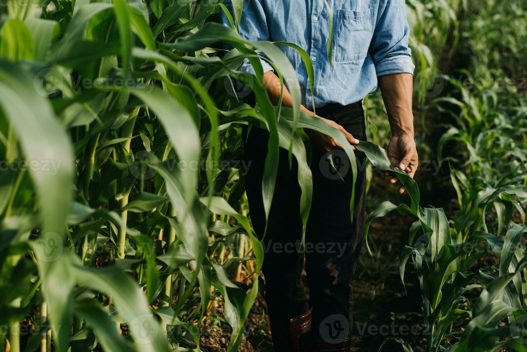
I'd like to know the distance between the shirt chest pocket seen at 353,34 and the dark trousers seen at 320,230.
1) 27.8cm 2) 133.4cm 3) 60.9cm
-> 3
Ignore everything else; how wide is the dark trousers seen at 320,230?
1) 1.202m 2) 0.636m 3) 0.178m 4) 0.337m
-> 4
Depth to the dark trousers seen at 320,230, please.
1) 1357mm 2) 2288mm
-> 2
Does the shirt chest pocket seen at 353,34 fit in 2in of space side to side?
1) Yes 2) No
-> 2
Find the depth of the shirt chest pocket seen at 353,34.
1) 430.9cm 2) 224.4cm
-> 2
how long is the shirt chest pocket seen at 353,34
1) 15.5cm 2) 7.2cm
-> 1
